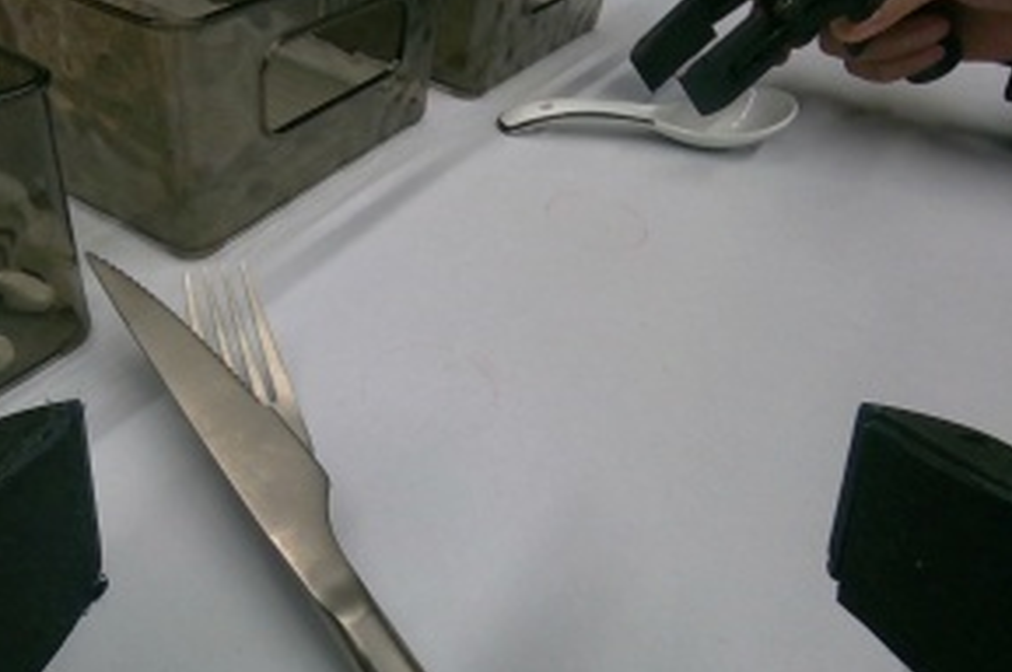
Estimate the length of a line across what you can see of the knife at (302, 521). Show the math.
Physical span ≈ 1.5 cm
Edge pixels: (272, 542), (328, 505)
Span in pixels = √((328 − 272)² + (542 − 505)²) = 67 px
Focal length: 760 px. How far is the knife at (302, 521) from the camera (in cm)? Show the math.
Depth = focal length × physical span / span in pixels = 760 × 1.5 / 67 = 17.0 cm
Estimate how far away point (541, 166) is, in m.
0.32
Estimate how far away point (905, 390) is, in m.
0.24
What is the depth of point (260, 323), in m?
0.22
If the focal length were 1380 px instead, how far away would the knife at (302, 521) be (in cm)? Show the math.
Depth = focal length × physical span / span in pixels = 1380 × 1.5 / 67 = 30.9 cm
